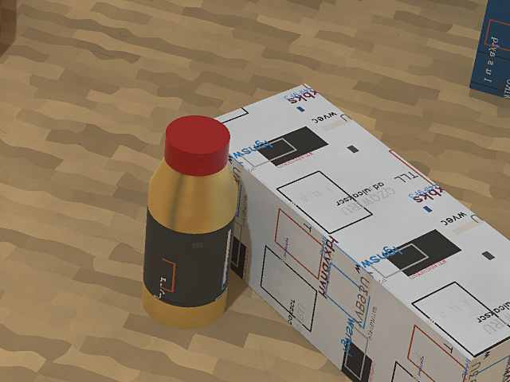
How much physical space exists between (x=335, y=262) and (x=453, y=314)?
65 mm

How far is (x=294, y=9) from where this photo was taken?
0.99 metres

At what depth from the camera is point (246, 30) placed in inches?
38.11

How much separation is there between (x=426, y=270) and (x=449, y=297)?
20mm

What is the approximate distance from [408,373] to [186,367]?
0.11m

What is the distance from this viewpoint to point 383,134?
0.89 metres

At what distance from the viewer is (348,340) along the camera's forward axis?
0.72 metres

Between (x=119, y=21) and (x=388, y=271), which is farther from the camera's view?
(x=119, y=21)

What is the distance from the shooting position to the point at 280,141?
2.496 ft

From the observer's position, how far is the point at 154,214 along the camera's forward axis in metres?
0.71

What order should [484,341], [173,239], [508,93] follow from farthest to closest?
[508,93]
[173,239]
[484,341]

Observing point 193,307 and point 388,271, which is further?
point 193,307

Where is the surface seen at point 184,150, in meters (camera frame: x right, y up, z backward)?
(-0.032, 0.019, -0.689)

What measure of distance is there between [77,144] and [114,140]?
0.84 inches

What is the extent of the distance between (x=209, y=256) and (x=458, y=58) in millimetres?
309

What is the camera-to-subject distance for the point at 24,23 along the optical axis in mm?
951

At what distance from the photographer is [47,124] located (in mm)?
870

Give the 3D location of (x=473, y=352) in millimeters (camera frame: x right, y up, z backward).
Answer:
(94, -70, -653)

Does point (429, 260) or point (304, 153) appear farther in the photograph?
point (304, 153)

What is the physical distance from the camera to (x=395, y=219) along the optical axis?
720 millimetres

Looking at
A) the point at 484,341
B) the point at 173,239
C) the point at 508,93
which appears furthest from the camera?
the point at 508,93

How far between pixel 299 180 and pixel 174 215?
0.227 feet

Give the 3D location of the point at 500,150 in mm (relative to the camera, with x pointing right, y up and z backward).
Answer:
(144, 24, -890)
